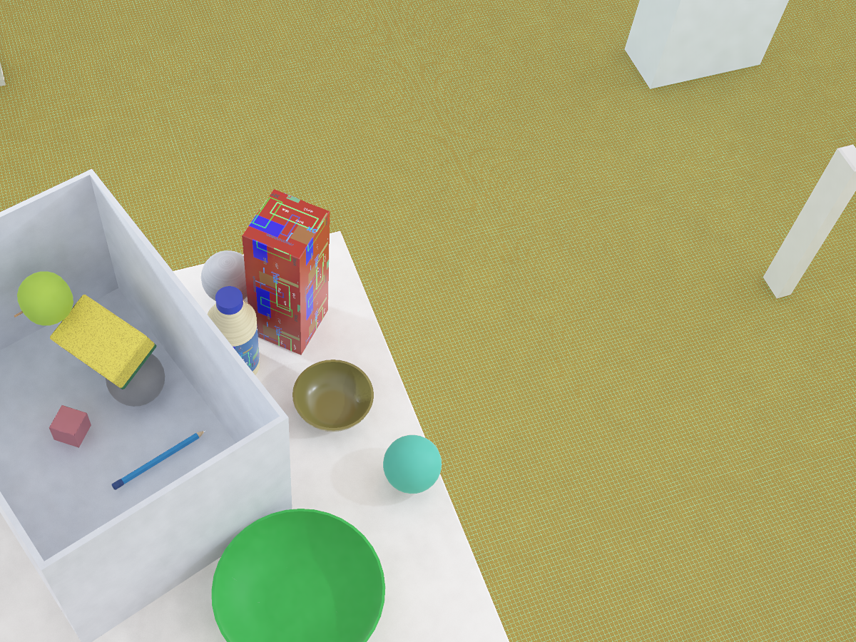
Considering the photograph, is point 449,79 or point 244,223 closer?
point 244,223

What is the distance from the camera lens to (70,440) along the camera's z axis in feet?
4.162

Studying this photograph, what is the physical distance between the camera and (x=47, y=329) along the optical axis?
136.2cm

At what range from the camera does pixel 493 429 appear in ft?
7.777

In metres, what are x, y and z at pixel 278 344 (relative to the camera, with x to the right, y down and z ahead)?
(-0.184, 0.029, 1.378)

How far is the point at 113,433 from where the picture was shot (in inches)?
50.91

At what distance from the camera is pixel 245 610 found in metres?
1.186

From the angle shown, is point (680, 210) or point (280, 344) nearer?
point (280, 344)

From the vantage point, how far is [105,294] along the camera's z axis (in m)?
1.395

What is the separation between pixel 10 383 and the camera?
1.317 m

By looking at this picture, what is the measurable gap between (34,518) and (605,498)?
1348 mm

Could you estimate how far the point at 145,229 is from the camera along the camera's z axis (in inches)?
101.61

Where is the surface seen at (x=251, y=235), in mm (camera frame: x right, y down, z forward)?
(-193, -93, 1220)

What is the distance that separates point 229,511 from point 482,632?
0.303 meters

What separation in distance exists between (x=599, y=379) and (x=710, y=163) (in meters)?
0.736

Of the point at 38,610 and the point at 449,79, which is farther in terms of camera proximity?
the point at 449,79

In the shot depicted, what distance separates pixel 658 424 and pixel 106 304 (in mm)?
1383
